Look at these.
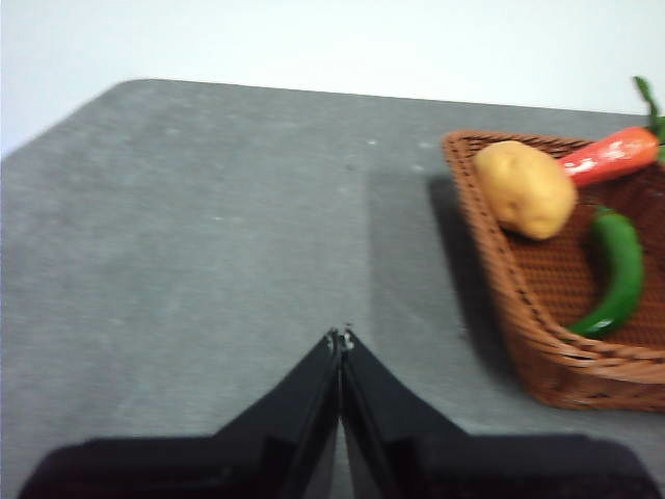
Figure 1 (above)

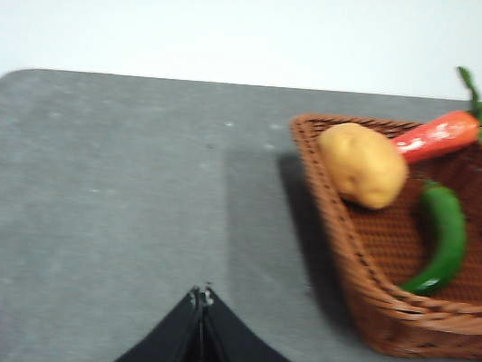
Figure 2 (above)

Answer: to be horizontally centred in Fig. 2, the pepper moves left.
